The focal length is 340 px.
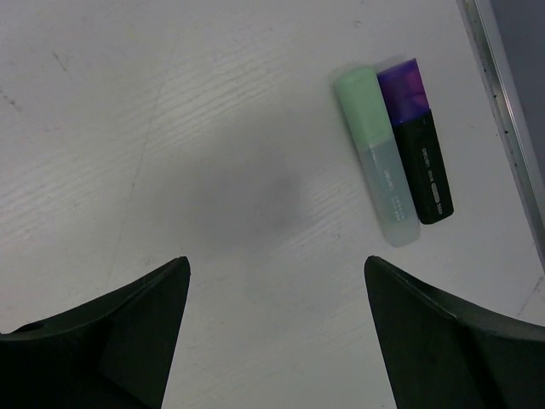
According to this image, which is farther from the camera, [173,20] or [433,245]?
[433,245]

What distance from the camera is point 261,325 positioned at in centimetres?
24.0

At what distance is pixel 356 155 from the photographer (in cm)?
21.9

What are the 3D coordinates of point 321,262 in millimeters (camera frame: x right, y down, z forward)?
(29, 37, 234)

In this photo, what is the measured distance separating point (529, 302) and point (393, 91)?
211 millimetres

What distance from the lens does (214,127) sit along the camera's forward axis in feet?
0.664

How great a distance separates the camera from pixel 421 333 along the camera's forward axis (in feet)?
0.298

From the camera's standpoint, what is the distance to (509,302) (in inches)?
10.47

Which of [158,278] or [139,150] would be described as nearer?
[158,278]

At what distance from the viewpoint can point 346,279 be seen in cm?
24.0

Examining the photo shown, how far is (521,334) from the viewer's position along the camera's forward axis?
0.218 ft

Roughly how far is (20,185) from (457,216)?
0.285m

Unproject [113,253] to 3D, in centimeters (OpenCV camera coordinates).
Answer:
(-10.6, 2.8, 21.3)

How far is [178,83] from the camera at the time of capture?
7.63 inches

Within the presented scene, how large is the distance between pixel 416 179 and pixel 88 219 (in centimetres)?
20.8

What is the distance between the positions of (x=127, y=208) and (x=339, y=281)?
0.493 feet

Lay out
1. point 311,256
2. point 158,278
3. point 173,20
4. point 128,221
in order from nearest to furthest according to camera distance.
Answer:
point 158,278, point 173,20, point 128,221, point 311,256

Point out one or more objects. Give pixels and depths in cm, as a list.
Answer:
- green cap (362, 99): 19.4 cm
- purple cap (407, 89): 19.7 cm
